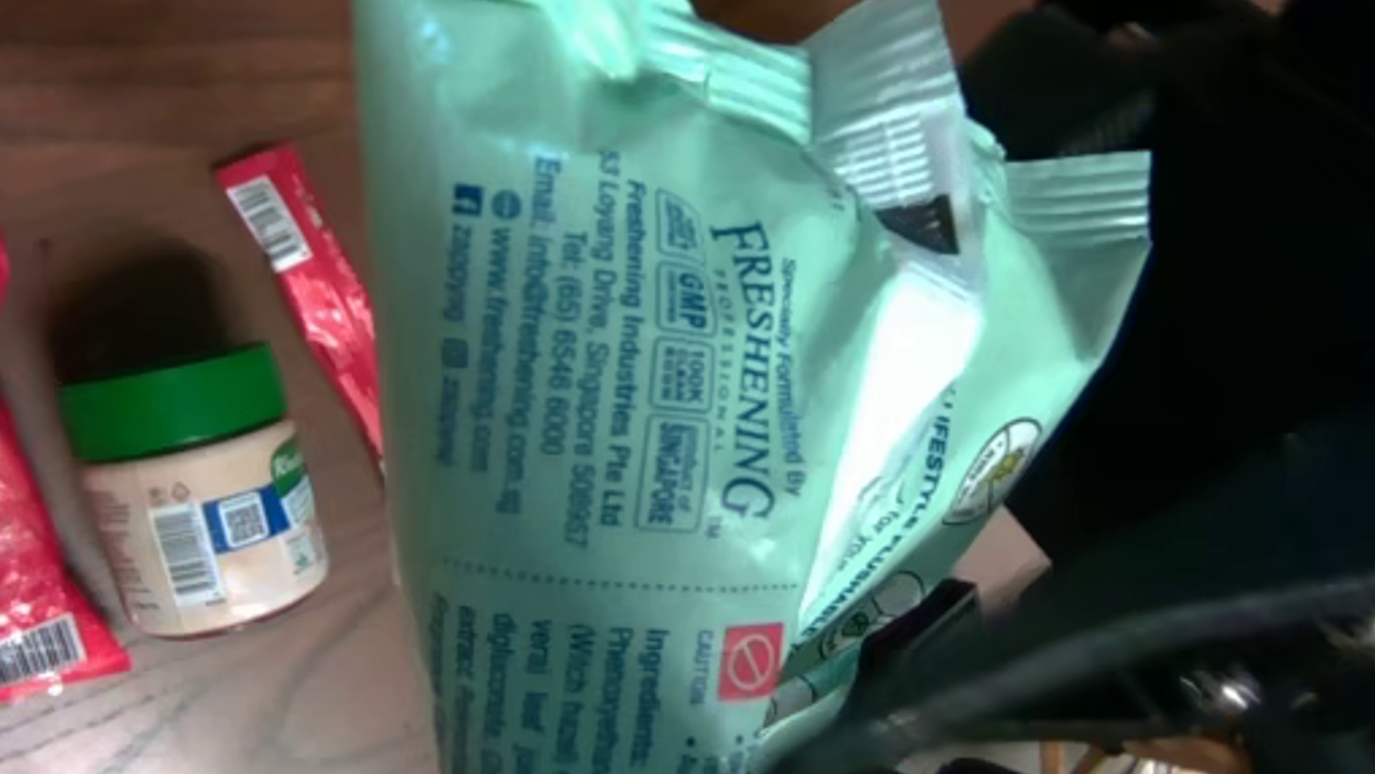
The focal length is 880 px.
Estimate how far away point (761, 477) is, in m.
0.065
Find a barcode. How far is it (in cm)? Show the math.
Pixel: (258, 198)
Edge pixels: (245, 182), (297, 264)
Span in pixels = √((297 - 245)² + (264 - 182)²) = 97 px
True span ≈ 3.3 cm
Distance from the camera = focal length × true span / span in pixels = 880 × 3.3 / 97 = 29.9 cm
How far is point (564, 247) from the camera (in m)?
0.065
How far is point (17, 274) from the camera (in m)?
0.283
